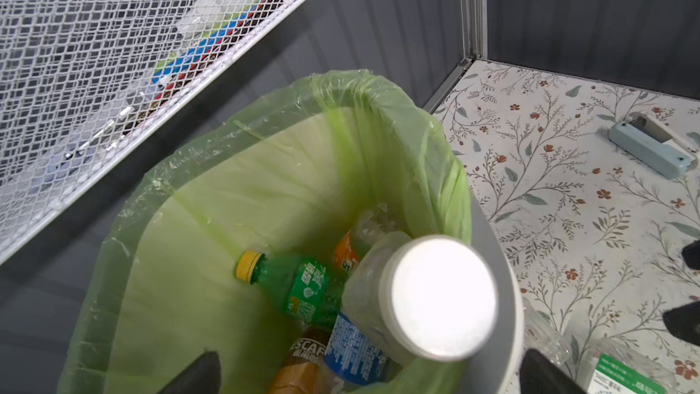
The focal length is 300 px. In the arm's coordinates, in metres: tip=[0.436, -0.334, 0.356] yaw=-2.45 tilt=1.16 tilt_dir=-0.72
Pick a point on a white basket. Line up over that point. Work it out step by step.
White basket: at (91, 24)
Going straight down, the gripper lands at: (397, 388)
Error right in the picture: about -0.187 m
Error up in the picture: about 0.210 m
Picture right, in the arm's axes = (cos(yaw), sin(yaw)) = (cos(-2.45), sin(-2.45)) = (-0.770, -0.638)
Picture up, in the arm's axes = (-sin(yaw), cos(yaw)) = (0.638, -0.770)
Move = error right * picture right + error up * picture up = -0.187 * (-0.770, -0.638) + 0.210 * (0.638, -0.770) = (0.278, -0.042) m
Target = tip + move = (0.436, -0.334) + (0.278, -0.042) = (0.714, -0.376) m
Length of the move = sqrt(0.278^2 + (-0.042)^2) = 0.281 m
Lined up before the move (within 0.02 m)? 0.281 >= 0.02, so no
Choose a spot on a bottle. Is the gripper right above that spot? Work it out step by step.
Bottle: at (300, 286)
Going straight down, the gripper lands at: (397, 388)
Error right in the picture: about -0.125 m
Error up in the picture: about 0.103 m
Picture right, in the arm's axes = (cos(yaw), sin(yaw)) = (cos(-2.45), sin(-2.45)) = (-0.770, -0.638)
Picture up, in the arm's axes = (-sin(yaw), cos(yaw)) = (0.638, -0.770)
Move = error right * picture right + error up * picture up = -0.125 * (-0.770, -0.638) + 0.103 * (0.638, -0.770) = (0.162, 0.000) m
Target = tip + move = (0.436, -0.334) + (0.162, 0.000) = (0.598, -0.334) m
Length of the move = sqrt(0.162^2 + 0.000^2) = 0.162 m
Lined up (within 0.02 m)? 0.162 >= 0.02, so no
